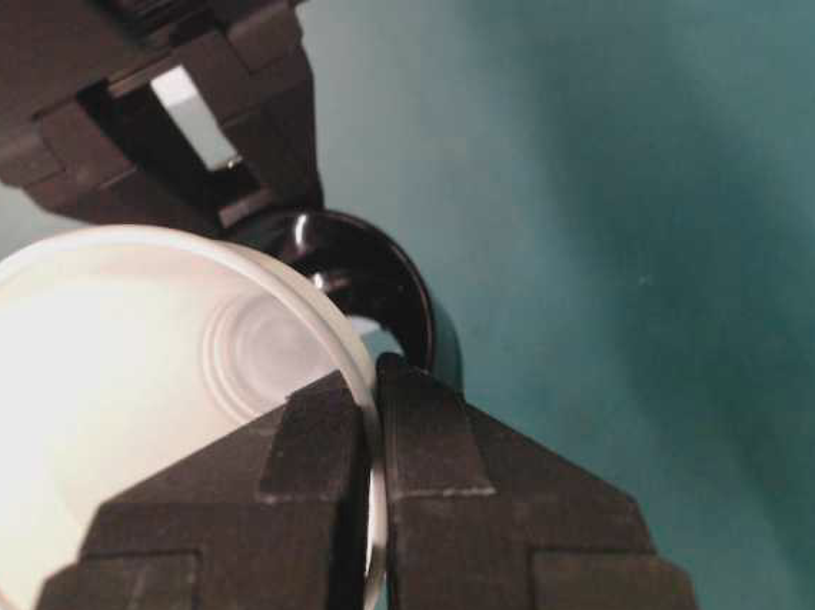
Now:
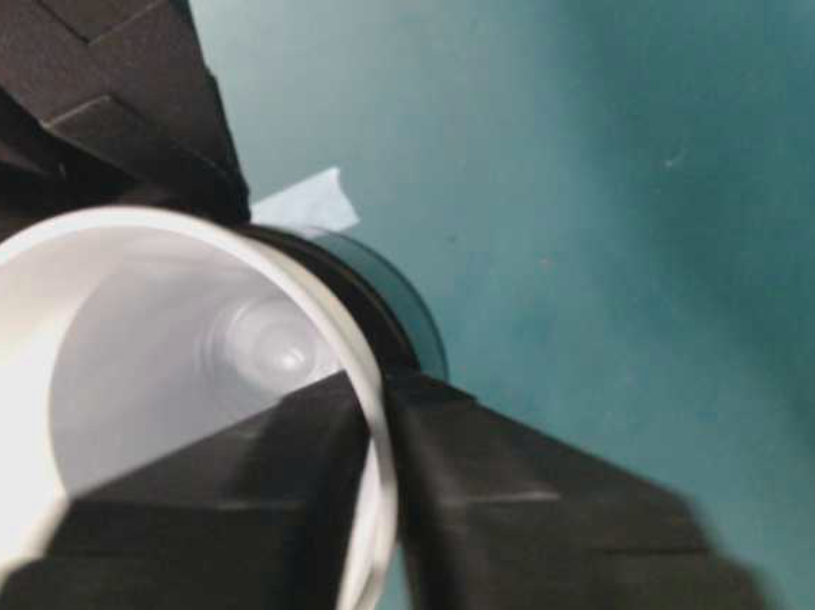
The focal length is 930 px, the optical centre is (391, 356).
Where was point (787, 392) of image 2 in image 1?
[700, 447]
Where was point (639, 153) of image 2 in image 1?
[585, 266]
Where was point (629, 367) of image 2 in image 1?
[578, 426]
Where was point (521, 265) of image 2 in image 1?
[495, 347]
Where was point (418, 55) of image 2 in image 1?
[421, 192]
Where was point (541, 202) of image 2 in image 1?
[511, 300]
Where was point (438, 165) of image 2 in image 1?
[434, 271]
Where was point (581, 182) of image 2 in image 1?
[541, 286]
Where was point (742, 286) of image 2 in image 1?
[664, 366]
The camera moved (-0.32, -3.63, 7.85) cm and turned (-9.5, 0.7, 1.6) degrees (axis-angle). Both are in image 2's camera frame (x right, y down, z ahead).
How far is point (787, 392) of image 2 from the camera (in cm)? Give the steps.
In image 1: (700, 447)
Lens distortion: small
Without the rotation = (700, 447) rotated by (9.5, -0.7, -1.6) degrees = (687, 284)
Parallax in y = 284 - 392 = -108 px
Pixels from centre = 284 - 356 = -72 px
Depth = (focal length · move down - pixels from centre · move ahead) / parallax = (930 · (-3.63) - (-72) · 7.85) / (-108) = (-3375.9 - (-565.2)) / (-108) = -2810.7 / (-108) = 26.0 cm
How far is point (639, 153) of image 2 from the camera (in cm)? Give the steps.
In image 1: (585, 266)
Lens distortion: small
Without the rotation = (585, 266) rotated by (9.5, -0.7, -1.6) degrees = (574, 101)
Parallax in x = 574 - 639 = -65 px
Pixels from centre = 574 - 391 = 183 px
Depth = (focal length · move right - pixels from centre · move ahead) / parallax = (930 · (-0.32) - 183 · 7.85) / (-65) = (-297.6 - 1436.55) / (-65) = -1734.15 / (-65) = 26.7 cm
